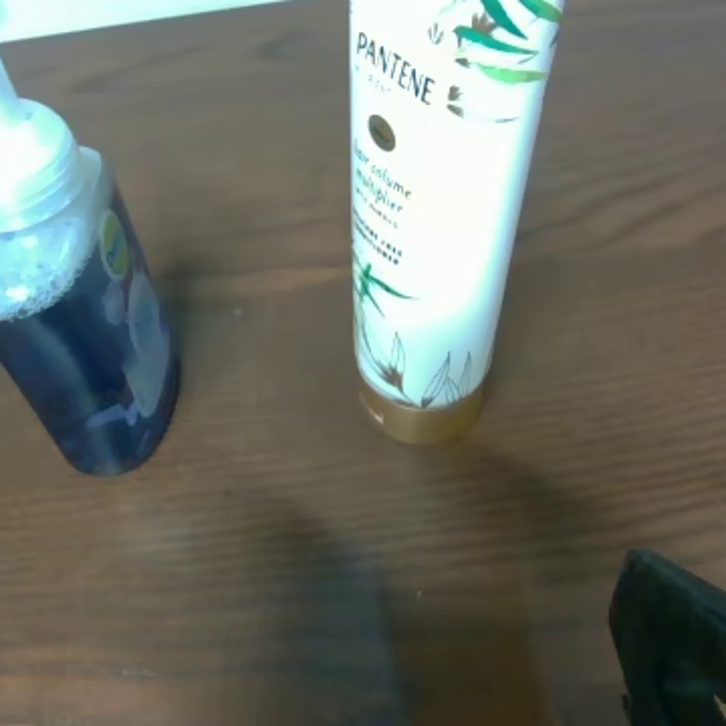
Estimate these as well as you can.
For the foam pump bottle at (45,265) to have a larger x coordinate than the white Pantene tube, which way must the x-axis increase across the image: left or right? Return JSON.
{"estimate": "left"}
Would 'it's to the left of the foam pump bottle at (45,265)' be a correct hint for locating the white Pantene tube in this photo? Return JSON.
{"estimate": "no"}
